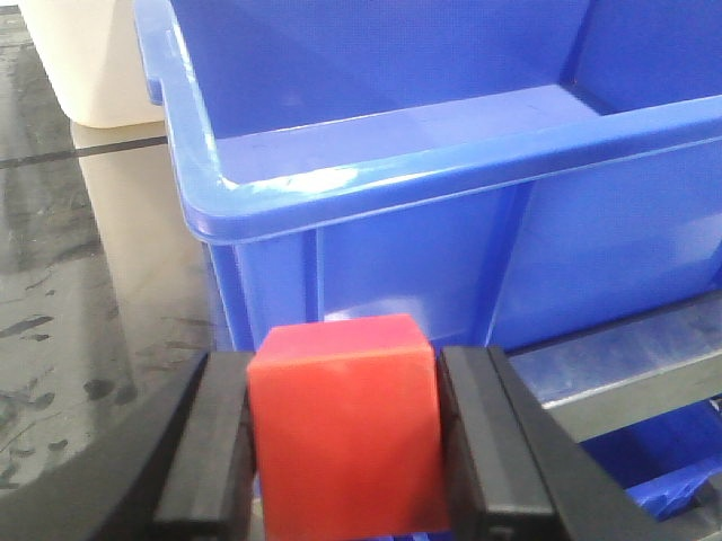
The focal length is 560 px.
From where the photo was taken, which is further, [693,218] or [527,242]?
[693,218]

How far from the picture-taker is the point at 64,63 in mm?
505

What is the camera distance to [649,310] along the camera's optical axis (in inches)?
14.64

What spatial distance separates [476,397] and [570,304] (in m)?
0.266

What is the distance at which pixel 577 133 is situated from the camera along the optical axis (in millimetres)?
241

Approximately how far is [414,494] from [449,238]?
0.565 ft

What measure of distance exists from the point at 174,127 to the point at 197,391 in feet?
0.542

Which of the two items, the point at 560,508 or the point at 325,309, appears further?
the point at 325,309

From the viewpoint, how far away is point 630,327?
1.188 ft

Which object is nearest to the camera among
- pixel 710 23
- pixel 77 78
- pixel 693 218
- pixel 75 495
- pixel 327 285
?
pixel 75 495

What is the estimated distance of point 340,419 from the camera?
0.099 meters

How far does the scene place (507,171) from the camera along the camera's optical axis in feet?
0.759

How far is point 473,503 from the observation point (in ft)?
0.250

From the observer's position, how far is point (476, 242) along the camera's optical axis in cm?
27.1

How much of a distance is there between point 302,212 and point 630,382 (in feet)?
0.791

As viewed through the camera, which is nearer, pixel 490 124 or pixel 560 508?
pixel 560 508

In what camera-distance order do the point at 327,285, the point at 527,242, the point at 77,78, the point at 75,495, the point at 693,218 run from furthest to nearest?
the point at 77,78
the point at 693,218
the point at 527,242
the point at 327,285
the point at 75,495

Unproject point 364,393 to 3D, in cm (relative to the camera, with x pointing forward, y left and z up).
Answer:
(10.0, -0.3, -2.6)

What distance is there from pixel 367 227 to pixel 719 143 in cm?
18.8

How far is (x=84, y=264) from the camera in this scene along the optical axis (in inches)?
16.29

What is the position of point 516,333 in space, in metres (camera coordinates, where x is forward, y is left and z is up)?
(0.336, -0.102, -0.052)

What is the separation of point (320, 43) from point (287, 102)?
63 millimetres

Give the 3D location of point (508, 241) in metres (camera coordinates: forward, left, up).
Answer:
(0.275, -0.079, 0.002)
